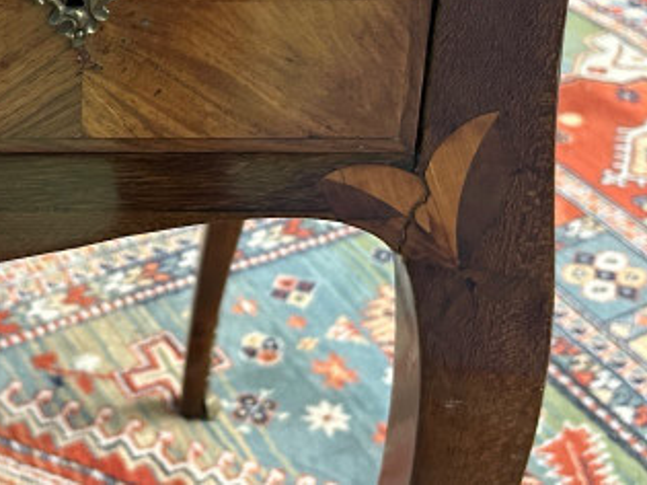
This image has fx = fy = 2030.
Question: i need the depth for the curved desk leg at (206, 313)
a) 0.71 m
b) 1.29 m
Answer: b)

